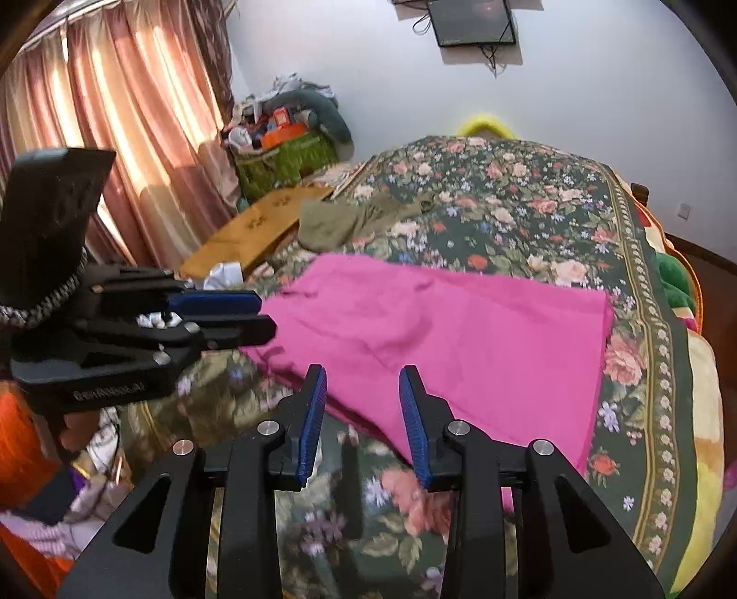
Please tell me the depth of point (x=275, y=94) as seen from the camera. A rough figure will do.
55 inches

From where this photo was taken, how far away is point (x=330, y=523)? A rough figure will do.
4 inches

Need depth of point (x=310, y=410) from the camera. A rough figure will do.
4 inches

